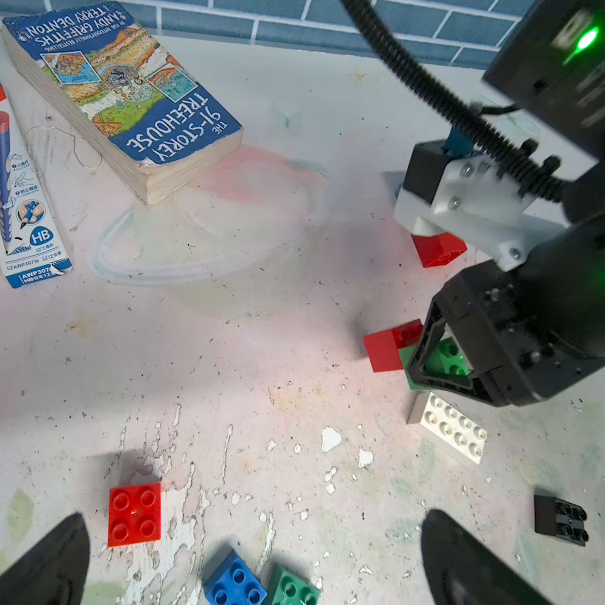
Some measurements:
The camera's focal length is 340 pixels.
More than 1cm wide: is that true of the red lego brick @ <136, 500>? yes
